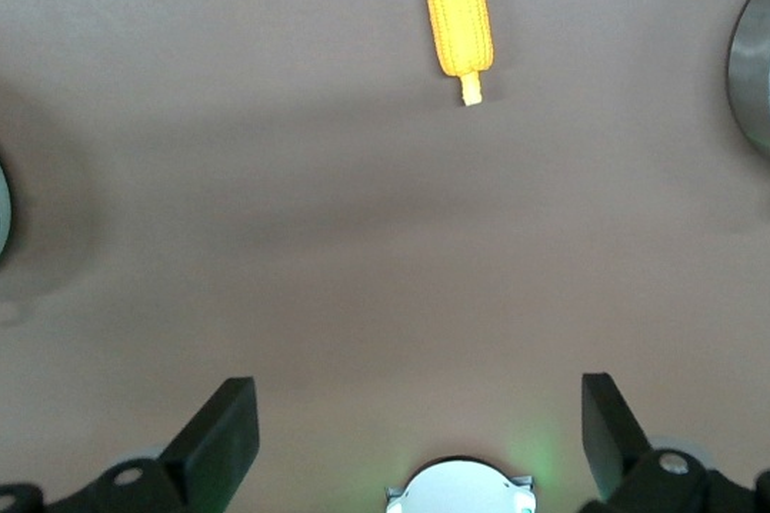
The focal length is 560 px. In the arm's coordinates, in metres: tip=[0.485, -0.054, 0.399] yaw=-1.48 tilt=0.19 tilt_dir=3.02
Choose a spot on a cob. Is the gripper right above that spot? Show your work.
Cob: pixel (459, 15)
Spot straight below the gripper: (458, 119)
Offset right in the image ~ 0.002 m
Offset up in the image ~ 0.099 m
Image right, in the arm's axes = (cos(yaw), sin(yaw)) = (cos(-1.48), sin(-1.48)) = (0.091, -0.996)
Image up, in the arm's axes = (-sin(yaw), cos(yaw)) = (0.996, 0.091)
Move = offset right * image right + offset up * image up = 0.002 * (0.091, -0.996) + 0.099 * (0.996, 0.091) = (0.099, 0.007) m
Goal = tip + move = (0.485, -0.054) + (0.099, 0.007) = (0.584, -0.047) m
Distance to move = sqrt(0.099**2 + 0.007**2) = 0.099 m
Lined up (within 0.02 m)? 0.099 >= 0.02, so no
